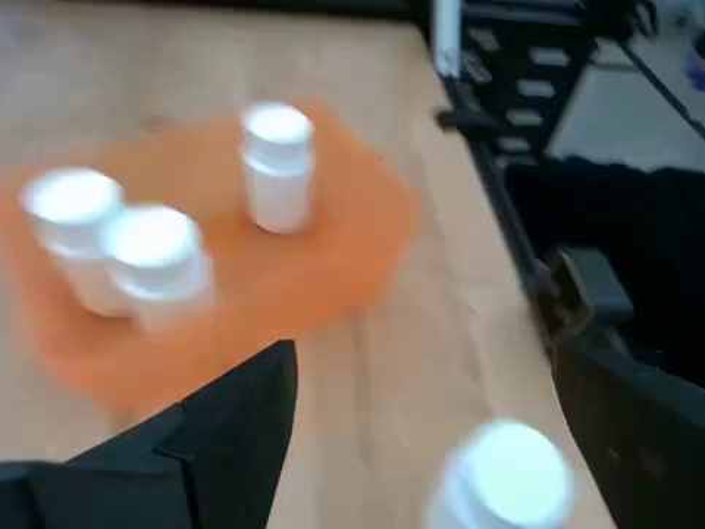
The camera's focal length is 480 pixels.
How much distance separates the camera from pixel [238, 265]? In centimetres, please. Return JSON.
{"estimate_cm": 28.7}
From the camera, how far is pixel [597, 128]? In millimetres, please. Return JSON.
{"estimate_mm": 1797}
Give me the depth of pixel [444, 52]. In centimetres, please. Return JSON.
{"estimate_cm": 46.7}
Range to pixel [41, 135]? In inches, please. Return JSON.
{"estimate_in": 13.8}
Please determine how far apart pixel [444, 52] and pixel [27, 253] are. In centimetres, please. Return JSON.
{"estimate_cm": 39.7}
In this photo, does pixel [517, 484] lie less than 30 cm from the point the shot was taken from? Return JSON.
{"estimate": true}
